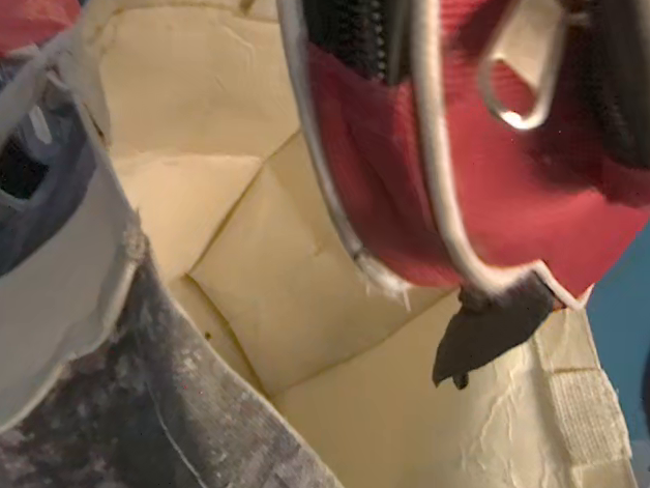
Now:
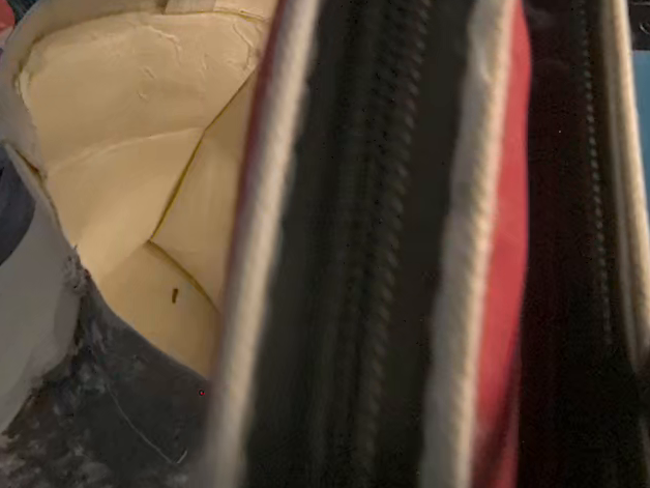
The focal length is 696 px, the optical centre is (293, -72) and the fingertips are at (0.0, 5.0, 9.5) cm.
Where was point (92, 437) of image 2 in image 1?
[118, 450]
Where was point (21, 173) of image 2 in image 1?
[86, 132]
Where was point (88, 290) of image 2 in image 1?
[145, 261]
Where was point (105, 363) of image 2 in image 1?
[149, 354]
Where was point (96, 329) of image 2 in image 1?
[147, 311]
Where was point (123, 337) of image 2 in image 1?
[176, 325]
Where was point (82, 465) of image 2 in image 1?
[100, 484]
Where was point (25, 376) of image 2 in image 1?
[55, 359]
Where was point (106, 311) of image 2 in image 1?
[160, 291]
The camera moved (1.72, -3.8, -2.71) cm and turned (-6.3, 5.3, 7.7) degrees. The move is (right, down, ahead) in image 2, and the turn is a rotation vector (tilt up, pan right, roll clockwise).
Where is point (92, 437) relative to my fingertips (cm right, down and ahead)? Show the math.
Match in image 1: (118, 450)
Lens distortion: small, but non-square pixels can throw off triangulation
Depth by eye ≈ 24.2 cm
Right of the camera ≈ -7.0 cm
Down from the camera ≈ 16.5 cm
From the fingertips = (right, down, depth) − fingertips = (-7.0, 16.5, 24.2) − (0.0, 5.0, 9.5) = (-7.0, 11.5, 14.7) cm
Would the fingertips close on that exact spot? no
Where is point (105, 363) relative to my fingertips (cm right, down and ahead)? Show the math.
Match in image 1: (149, 354)
Lens distortion: small, but non-square pixels can throw off triangulation
Depth by eye ≈ 22.8 cm
Right of the camera ≈ -6.2 cm
Down from the camera ≈ 13.3 cm
From the fingertips = (right, down, depth) − fingertips = (-6.2, 13.3, 22.8) − (0.0, 5.0, 9.5) = (-6.2, 8.3, 13.3) cm
Would the fingertips close on that exact spot? no
